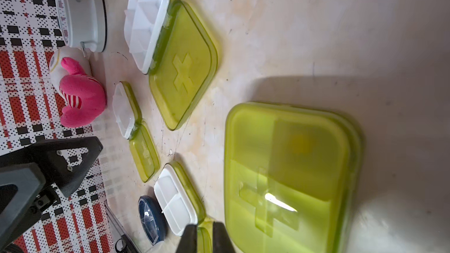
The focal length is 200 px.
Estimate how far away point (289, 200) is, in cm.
10.0
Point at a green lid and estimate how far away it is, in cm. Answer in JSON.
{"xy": [292, 157], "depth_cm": 9.5}
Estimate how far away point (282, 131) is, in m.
0.097
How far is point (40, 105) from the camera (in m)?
0.590
